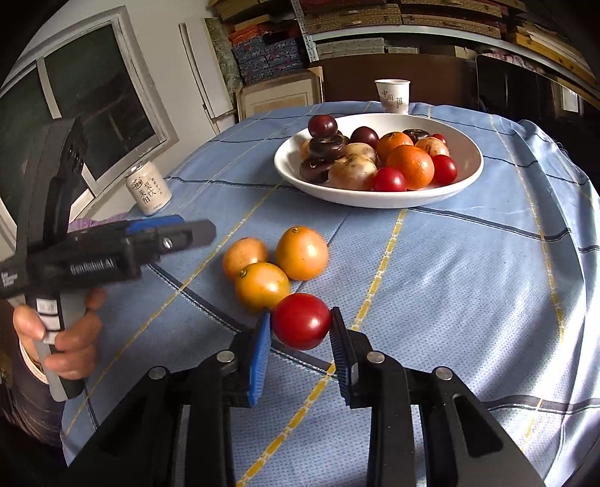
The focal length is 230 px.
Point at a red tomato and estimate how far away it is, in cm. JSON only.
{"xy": [302, 320], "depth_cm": 10.6}
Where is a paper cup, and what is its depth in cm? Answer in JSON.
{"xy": [392, 95], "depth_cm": 34.5}
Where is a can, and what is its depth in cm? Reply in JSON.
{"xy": [148, 188], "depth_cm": 31.4}
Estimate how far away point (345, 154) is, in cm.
22.7
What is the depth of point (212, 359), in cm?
7.3
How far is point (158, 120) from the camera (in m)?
1.05
